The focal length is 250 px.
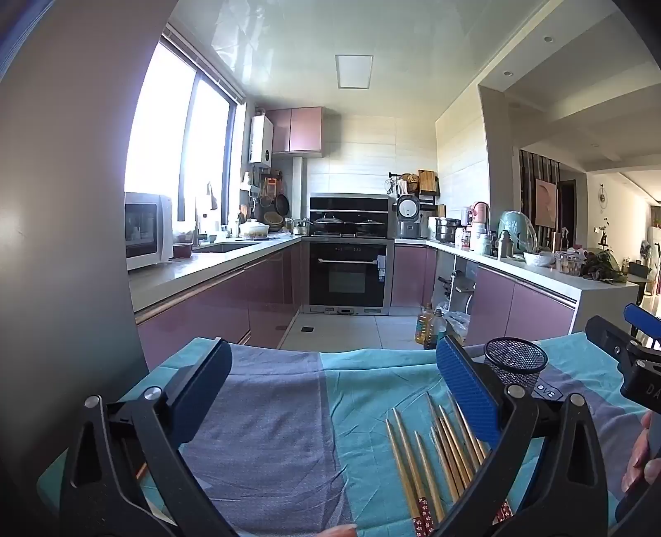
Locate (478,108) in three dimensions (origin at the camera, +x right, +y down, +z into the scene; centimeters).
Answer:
(119.5, -129.7, 152.8)

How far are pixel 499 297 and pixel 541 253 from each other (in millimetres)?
312

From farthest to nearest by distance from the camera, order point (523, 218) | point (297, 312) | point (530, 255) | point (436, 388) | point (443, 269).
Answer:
point (297, 312), point (443, 269), point (523, 218), point (530, 255), point (436, 388)

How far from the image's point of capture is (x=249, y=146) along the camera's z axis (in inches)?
88.08

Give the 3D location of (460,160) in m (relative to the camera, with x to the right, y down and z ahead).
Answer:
(1.218, -1.006, 2.058)

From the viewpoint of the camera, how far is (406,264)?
2377 mm

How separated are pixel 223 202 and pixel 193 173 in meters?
0.544

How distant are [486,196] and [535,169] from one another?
2214mm

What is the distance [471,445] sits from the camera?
0.547ft

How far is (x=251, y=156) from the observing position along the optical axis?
7.417 ft

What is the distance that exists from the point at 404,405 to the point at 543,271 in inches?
38.03

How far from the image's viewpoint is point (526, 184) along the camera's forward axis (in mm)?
2699

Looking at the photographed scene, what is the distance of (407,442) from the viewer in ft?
0.609

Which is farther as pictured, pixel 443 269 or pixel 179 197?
pixel 443 269

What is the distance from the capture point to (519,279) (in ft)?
2.953

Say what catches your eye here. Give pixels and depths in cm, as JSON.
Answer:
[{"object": "chopsticks", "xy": [425, 462], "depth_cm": 15.7}]

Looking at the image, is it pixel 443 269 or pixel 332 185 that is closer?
pixel 443 269

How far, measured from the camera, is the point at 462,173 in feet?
6.729
